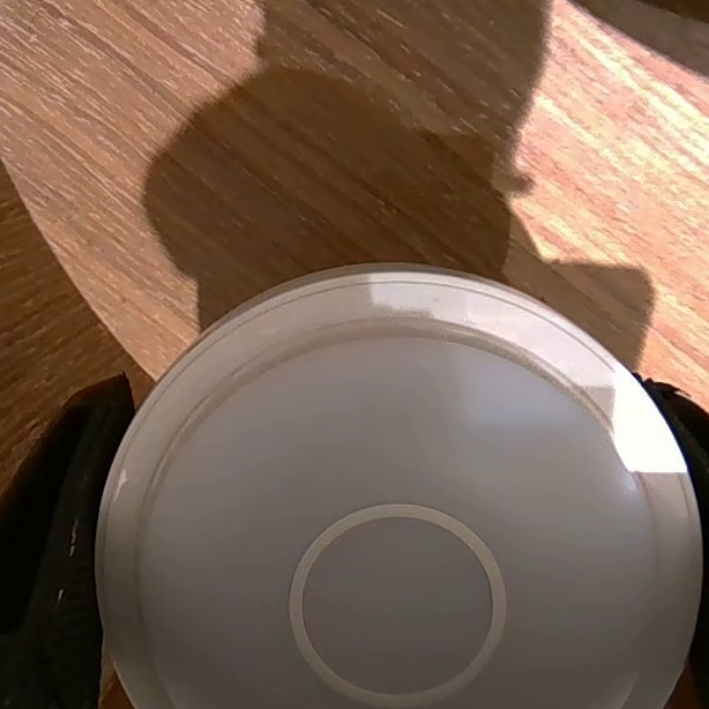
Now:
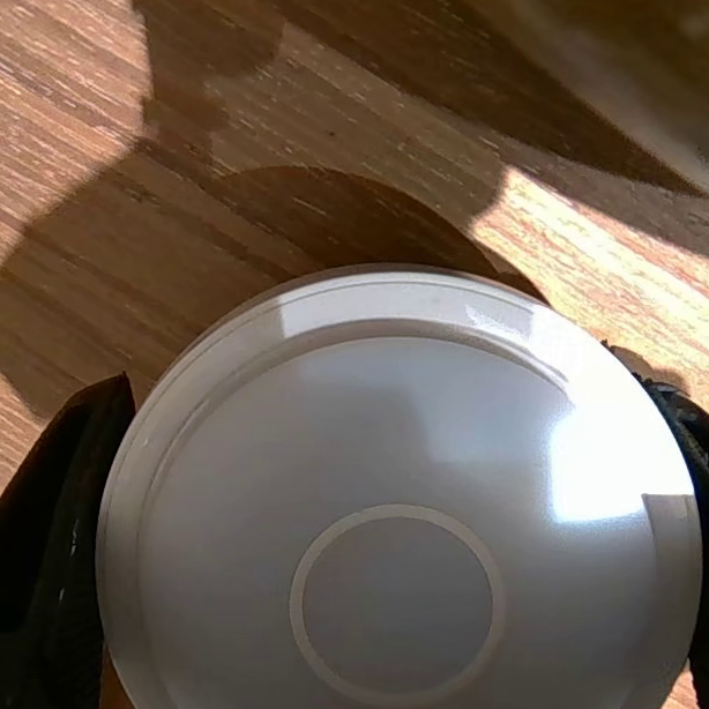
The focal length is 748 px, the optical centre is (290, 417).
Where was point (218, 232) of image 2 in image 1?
[312, 39]
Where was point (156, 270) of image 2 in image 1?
[258, 71]
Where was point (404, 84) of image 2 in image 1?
out of view
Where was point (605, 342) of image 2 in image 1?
[613, 149]
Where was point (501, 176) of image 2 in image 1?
out of view
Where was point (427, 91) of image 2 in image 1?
out of view
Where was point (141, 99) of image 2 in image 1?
out of view
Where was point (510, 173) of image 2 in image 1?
out of view
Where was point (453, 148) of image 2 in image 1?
out of view
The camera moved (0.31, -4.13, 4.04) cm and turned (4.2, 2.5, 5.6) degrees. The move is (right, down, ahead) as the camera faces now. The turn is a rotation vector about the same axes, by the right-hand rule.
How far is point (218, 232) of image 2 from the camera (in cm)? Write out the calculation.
In image 1: (312, 39)
Lens distortion: small
Without the rotation = (312, 39) rotated by (-4.2, -2.5, -5.6) degrees = (246, 106)
Shift in y = 106 − 232 = -126 px
Pixels from centre = 106 − 417 = -311 px
Depth = (focal length × move down − pixels from centre × move ahead) ÷ shift = (748 × (-4.13) − (-311) × 4.04) ÷ (-126) = (-3089.24 − (-1256.44)) ÷ (-126) = -1832.8 ÷ (-126) = 14.5 cm
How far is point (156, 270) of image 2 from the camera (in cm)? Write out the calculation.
In image 1: (258, 71)
Lens distortion: small
Without the rotation = (258, 71) rotated by (-4.2, -2.5, -5.6) degrees = (197, 140)
Shift in y = 140 − 270 = -130 px
Pixels from centre = 140 − 417 = -277 px
Depth = (focal length × move down − pixels from centre × move ahead) ÷ shift = (748 × (-4.13) − (-277) × 4.04) ÷ (-130) = (-3089.24 − (-1119.08)) ÷ (-130) = -1970.16 ÷ (-130) = 15.2 cm
